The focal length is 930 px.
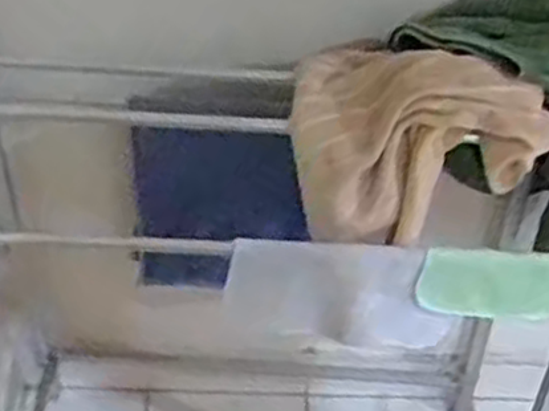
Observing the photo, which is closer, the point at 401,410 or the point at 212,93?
the point at 212,93

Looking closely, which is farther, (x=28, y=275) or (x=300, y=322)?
(x=28, y=275)

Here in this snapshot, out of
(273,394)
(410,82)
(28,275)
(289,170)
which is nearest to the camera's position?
(410,82)

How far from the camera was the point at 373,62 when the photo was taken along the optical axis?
3.591ft

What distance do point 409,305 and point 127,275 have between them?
25.28 inches

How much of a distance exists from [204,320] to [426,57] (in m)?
0.84

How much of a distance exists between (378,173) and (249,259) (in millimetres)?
189

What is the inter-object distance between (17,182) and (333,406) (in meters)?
0.76

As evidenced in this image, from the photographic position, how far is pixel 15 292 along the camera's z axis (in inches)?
65.01

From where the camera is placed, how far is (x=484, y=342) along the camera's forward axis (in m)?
1.75

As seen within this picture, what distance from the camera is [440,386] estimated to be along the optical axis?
181.4cm

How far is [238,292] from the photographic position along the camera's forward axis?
1.17 m

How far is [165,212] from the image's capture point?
4.121 feet

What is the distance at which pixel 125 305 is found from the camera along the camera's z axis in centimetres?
170.1

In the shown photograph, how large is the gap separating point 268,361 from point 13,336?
1.565 ft

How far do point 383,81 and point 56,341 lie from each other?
37.62 inches

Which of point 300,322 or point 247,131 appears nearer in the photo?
point 247,131

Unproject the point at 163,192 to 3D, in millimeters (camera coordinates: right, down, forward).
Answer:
(-145, -16, 1225)

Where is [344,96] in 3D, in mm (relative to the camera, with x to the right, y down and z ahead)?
(82, -129, 1108)

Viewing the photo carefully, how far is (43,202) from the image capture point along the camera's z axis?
152.3 centimetres

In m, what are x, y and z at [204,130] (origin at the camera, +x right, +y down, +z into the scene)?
(-0.082, -0.089, 1.109)

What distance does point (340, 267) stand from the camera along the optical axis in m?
1.12

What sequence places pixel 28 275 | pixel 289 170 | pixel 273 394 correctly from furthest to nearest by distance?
1. pixel 273 394
2. pixel 28 275
3. pixel 289 170
